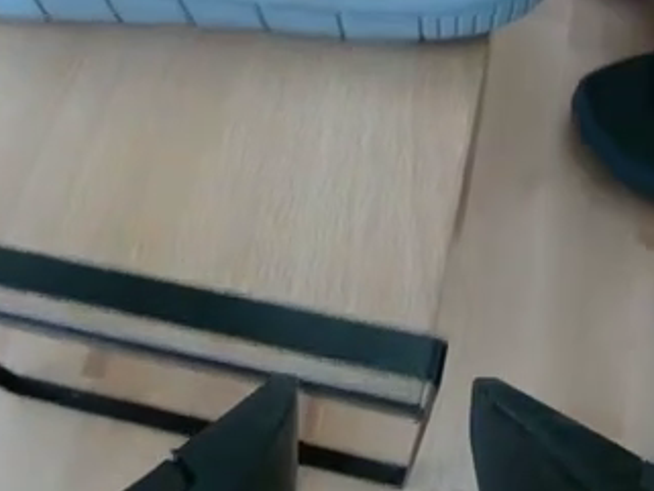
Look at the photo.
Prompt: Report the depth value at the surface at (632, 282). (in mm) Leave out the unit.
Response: 336

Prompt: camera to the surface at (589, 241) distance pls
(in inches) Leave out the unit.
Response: 13.7

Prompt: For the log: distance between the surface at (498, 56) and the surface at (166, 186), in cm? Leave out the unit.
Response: 27.1

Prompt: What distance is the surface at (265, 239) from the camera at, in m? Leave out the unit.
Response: 0.190

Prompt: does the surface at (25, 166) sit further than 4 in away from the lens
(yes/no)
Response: yes

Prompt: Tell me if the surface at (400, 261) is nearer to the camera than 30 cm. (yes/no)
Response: yes

